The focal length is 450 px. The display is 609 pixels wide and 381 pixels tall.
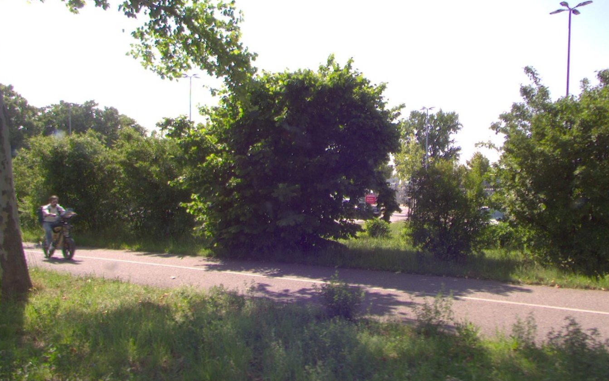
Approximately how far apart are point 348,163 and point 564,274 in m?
6.11

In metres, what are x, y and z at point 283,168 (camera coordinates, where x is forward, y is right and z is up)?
(12.20, -0.57, 0.56)

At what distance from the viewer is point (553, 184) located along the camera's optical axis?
8337 mm

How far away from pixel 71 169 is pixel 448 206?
14022 millimetres

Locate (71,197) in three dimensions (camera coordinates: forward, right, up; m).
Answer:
(18.01, -9.03, -0.28)

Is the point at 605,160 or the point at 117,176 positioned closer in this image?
the point at 605,160

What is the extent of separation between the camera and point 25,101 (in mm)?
81819

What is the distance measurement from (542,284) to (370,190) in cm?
523

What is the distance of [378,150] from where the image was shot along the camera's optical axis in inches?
454

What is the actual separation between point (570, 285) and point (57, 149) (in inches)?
696

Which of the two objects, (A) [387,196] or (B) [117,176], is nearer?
(A) [387,196]

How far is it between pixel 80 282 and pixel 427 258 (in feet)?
23.1

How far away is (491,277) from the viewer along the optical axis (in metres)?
8.37

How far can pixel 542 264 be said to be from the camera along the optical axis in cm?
903

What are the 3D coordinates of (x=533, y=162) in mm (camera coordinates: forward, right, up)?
(8456, 4494, 523)

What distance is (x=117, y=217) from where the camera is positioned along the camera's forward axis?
17373 millimetres

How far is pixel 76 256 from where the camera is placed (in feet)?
41.7

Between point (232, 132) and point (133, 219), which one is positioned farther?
point (133, 219)

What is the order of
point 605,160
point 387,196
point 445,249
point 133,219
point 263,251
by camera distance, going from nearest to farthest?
1. point 605,160
2. point 445,249
3. point 263,251
4. point 387,196
5. point 133,219

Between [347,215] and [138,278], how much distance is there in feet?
20.2

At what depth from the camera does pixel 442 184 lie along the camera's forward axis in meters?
10.1

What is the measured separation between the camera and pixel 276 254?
11.3 m

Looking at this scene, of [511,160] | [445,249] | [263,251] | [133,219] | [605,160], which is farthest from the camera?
[133,219]
